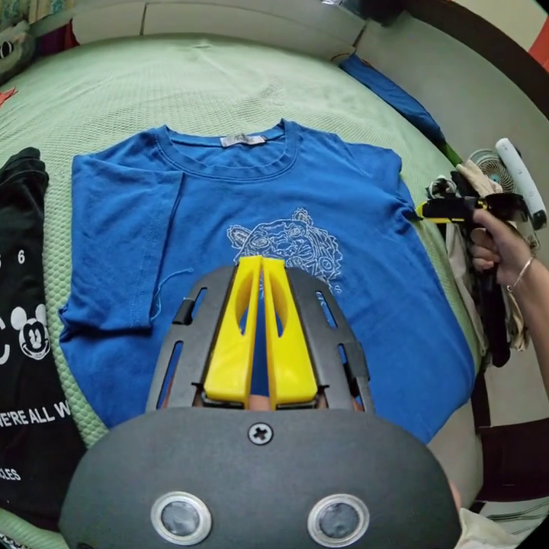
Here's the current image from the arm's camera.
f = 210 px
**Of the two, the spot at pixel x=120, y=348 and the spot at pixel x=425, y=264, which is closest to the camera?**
The spot at pixel x=120, y=348.

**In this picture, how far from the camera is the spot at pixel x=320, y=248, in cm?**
About 27.3 cm.

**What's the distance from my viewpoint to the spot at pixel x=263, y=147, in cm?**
About 30.9 cm.

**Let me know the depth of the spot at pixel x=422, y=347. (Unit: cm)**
About 26.9 cm.

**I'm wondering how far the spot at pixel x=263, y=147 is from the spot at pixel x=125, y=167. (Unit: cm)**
About 21.0 cm.

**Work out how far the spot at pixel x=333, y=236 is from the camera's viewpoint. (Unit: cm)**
About 28.6 cm.

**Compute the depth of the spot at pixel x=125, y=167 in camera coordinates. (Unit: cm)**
About 20.7 cm.

